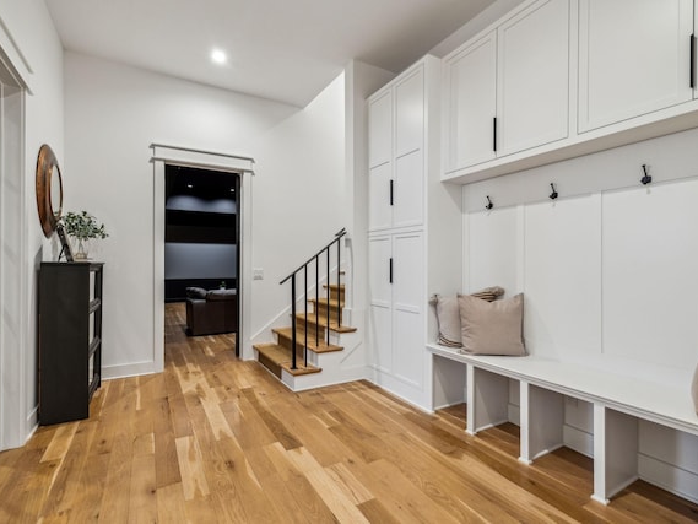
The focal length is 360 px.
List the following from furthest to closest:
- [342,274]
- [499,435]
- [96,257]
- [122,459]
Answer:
[342,274] → [96,257] → [499,435] → [122,459]

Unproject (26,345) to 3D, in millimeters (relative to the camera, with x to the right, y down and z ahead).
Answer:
(-2048, 529, 2276)

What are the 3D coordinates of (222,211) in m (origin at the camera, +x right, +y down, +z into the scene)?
(-3.42, -1.36, 9.80)

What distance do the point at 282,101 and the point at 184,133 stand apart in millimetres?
1236

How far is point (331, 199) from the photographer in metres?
4.75

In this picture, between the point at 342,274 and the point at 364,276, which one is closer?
the point at 364,276

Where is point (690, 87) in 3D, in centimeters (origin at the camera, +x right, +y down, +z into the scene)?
(149, -76, 162)

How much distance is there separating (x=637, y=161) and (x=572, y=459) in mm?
1729

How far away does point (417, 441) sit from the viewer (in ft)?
7.71

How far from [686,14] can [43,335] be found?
3984 millimetres

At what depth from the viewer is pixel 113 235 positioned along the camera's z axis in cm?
356

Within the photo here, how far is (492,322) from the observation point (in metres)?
2.50

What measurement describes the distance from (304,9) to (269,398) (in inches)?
123

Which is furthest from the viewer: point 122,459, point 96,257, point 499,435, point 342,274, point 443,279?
point 342,274

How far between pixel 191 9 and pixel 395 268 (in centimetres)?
264

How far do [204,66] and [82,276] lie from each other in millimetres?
2390

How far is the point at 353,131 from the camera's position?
3509 millimetres

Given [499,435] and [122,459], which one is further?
[499,435]

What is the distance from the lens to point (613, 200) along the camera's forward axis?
82.6 inches

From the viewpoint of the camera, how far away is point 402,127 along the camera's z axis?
3105 millimetres

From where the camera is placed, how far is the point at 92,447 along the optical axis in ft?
7.27

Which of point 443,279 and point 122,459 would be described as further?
point 443,279

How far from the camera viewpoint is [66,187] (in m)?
3.39
